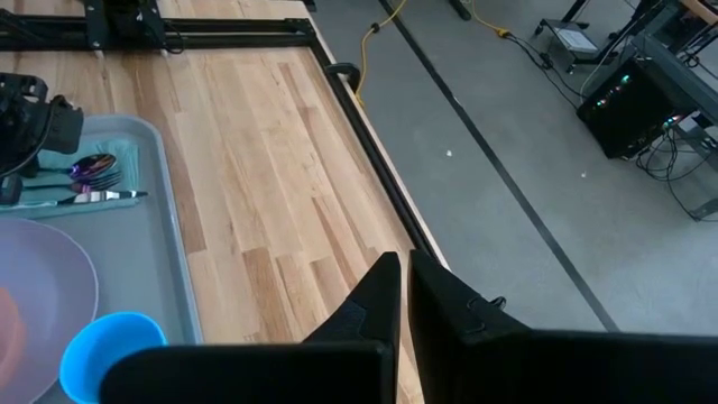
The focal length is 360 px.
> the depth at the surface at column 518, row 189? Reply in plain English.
2.06 m.
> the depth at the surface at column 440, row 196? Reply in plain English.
1.87 m.
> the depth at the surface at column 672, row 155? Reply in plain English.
2.54 m.
